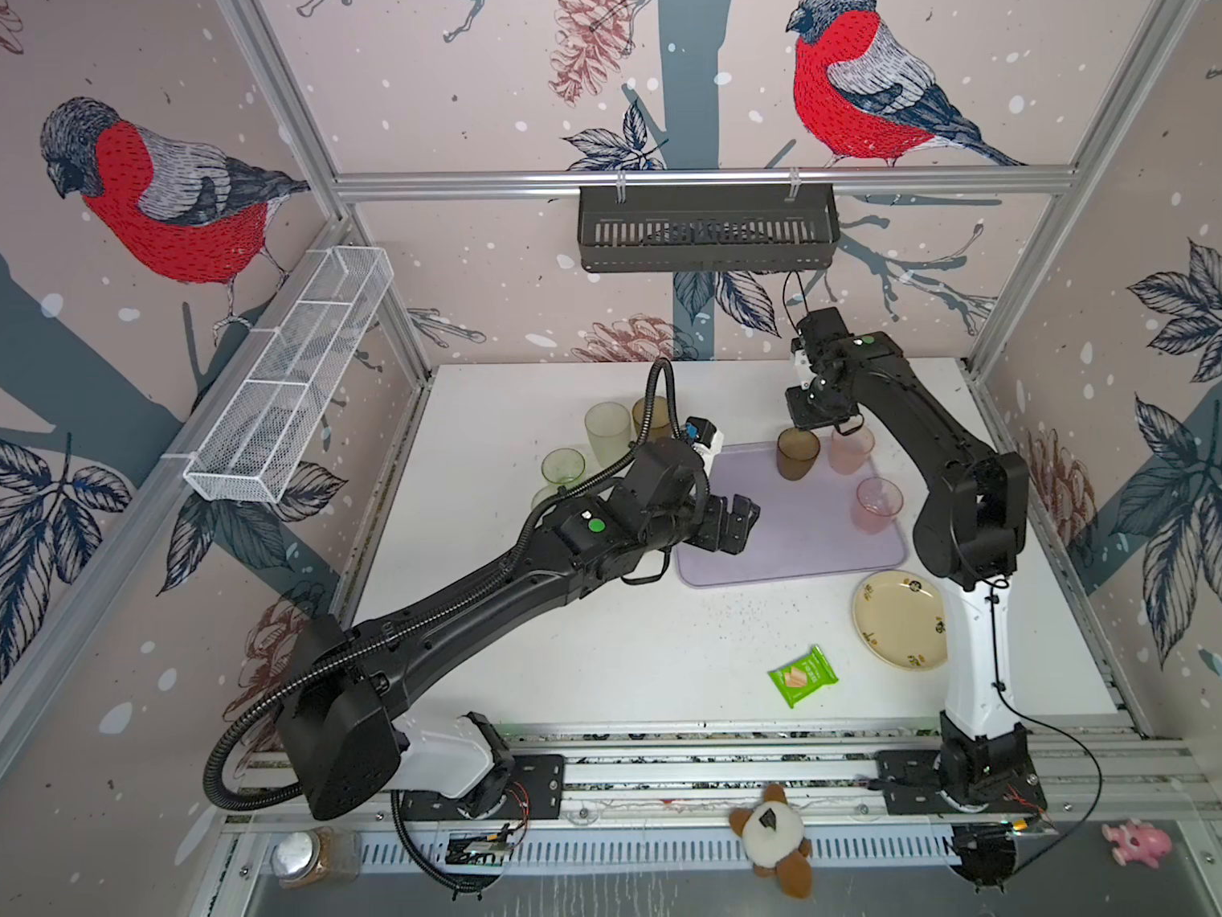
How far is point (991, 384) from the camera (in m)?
1.262
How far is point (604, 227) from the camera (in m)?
0.955
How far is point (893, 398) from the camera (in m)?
0.677
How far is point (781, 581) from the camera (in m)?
0.915
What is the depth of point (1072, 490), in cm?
97.9
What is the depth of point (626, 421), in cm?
101.5
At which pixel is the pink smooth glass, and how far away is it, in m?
(871, 513), 0.922 m
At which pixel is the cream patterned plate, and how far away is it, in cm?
(899, 616), 87.3 cm
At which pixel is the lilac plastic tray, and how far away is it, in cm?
(810, 531), 99.6 cm
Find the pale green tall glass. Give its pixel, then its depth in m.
(615, 433), 0.980 m
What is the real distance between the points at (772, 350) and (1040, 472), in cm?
54.9
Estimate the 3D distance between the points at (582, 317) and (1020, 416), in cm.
88.0
